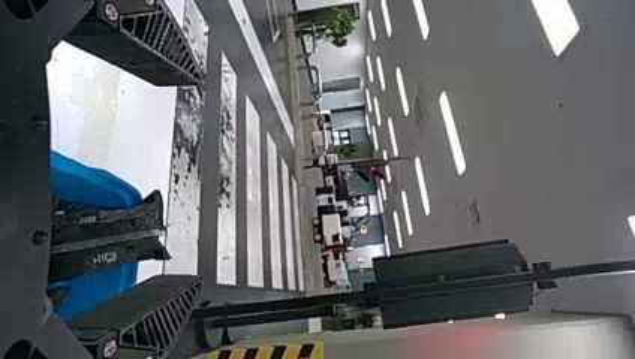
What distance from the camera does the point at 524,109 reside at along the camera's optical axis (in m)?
2.85

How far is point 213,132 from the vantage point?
9.177ft

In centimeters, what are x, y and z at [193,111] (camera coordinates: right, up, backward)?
(-98.0, 50.8, -246.9)

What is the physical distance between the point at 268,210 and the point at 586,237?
10.837 feet

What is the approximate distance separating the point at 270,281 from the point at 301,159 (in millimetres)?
3663

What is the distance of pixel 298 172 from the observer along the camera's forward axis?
7.12 meters

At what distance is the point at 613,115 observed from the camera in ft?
6.29

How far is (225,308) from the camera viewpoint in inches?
60.90

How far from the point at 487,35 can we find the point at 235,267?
3.45 m

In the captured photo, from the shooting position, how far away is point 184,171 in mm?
2214

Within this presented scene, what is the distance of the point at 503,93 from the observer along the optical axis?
3178 millimetres

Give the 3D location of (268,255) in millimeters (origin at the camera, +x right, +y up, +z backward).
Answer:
(-674, -968, -4078)

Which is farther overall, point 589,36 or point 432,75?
point 432,75

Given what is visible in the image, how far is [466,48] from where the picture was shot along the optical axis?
3.97 m

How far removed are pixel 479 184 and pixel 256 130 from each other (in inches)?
114.96

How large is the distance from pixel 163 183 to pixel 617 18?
8.152 ft

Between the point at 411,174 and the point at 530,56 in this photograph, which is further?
the point at 411,174

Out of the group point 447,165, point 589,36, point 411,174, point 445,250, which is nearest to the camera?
point 445,250

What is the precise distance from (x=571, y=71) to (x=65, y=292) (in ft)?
9.38

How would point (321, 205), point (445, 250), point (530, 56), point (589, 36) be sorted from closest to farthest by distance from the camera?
point (445, 250), point (589, 36), point (530, 56), point (321, 205)

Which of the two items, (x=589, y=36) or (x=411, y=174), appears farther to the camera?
(x=411, y=174)

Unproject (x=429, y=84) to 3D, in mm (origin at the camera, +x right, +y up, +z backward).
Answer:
(1896, 1670, -5779)

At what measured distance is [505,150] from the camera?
10.782 feet
